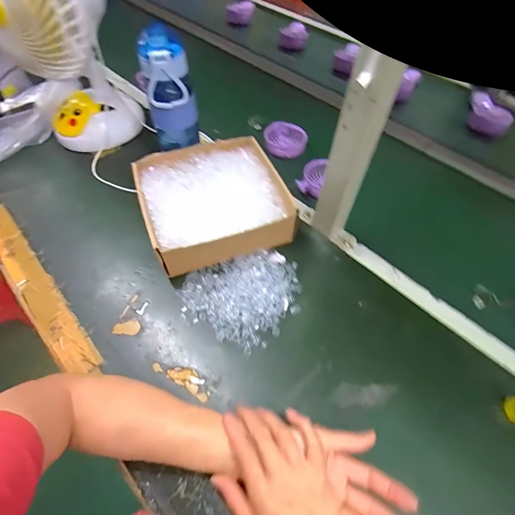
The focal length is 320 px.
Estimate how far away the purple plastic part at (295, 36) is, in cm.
103.2
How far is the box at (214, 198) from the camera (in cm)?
51.4
